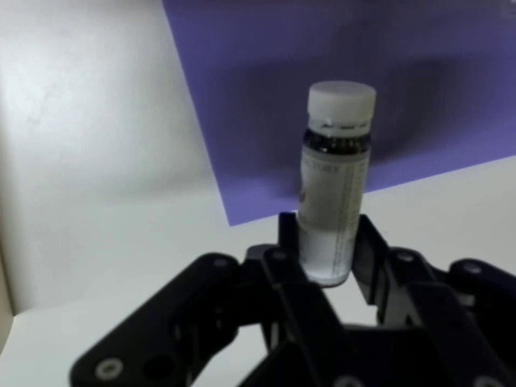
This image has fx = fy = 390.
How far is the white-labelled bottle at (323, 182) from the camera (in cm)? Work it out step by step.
True span ≈ 2.4 cm
Opposite edges: (301, 180), (364, 187)
Apparent span = √((364 - 301)² + (187 - 180)²) = 63 px
Distance = focal length · true span / apparent span = 390 · 2.4 / 63 = 14.9 cm
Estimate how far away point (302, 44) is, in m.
0.172
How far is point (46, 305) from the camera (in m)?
0.225
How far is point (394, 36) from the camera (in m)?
0.177
